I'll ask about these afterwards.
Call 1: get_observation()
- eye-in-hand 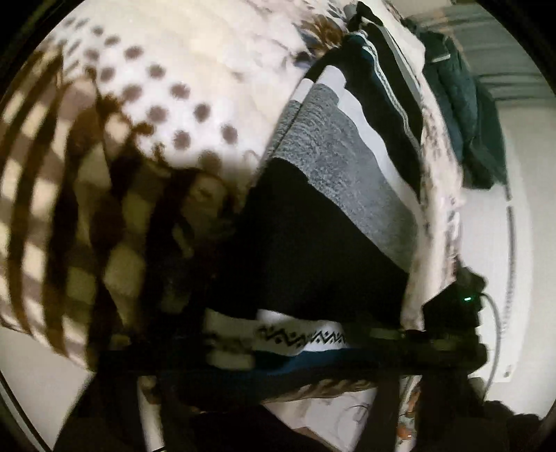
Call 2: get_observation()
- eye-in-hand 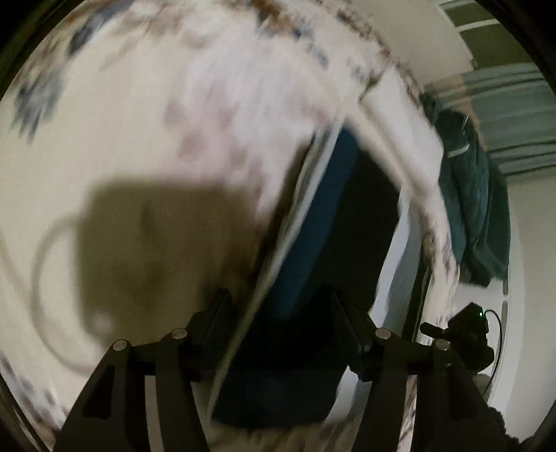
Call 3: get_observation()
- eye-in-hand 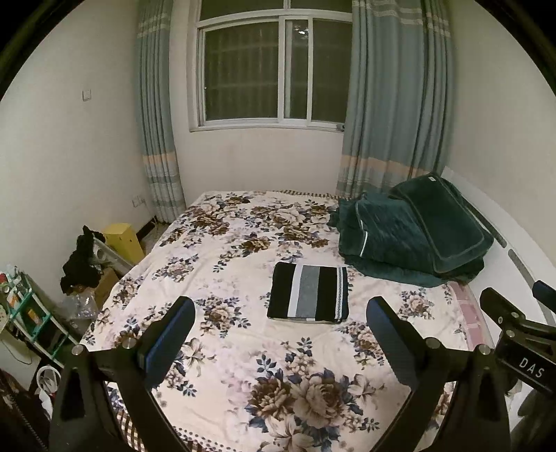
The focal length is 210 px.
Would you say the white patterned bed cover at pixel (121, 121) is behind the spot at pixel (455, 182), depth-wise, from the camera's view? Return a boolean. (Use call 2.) false
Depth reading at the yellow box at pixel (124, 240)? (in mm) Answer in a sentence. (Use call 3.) The z-distance from the camera to the yellow box at pixel (124, 240) is 1433 mm.
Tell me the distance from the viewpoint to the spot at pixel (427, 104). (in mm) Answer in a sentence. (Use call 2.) In camera coordinates, the spot at pixel (427, 104) has a depth of 628 mm.
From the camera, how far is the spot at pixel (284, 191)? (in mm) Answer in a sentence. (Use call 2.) The range from the camera to the spot at pixel (284, 191) is 162 mm.
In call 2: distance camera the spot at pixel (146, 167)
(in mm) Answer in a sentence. Seen from the camera, the spot at pixel (146, 167) lies at a depth of 103 mm.
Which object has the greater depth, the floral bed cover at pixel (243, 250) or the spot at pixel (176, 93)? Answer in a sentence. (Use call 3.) As for the floral bed cover at pixel (243, 250) and the spot at pixel (176, 93), the farther away is the spot at pixel (176, 93).
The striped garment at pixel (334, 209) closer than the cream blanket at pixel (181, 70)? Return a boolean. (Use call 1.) false
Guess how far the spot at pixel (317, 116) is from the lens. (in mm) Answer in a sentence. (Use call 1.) The picture puts the spot at pixel (317, 116) at a depth of 121 mm.
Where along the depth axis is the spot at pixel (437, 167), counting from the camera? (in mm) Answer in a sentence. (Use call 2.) By my estimate, the spot at pixel (437, 167) is 372 mm from the camera.
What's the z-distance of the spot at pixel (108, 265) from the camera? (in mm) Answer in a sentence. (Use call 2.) The range from the camera to the spot at pixel (108, 265) is 88 mm.
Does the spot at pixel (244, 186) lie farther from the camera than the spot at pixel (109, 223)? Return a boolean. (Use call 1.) true
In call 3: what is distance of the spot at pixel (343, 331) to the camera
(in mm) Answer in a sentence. By my estimate, the spot at pixel (343, 331) is 716 mm from the camera.
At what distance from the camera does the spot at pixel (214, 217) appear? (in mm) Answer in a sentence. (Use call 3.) The distance from the camera to the spot at pixel (214, 217) is 1321 mm.
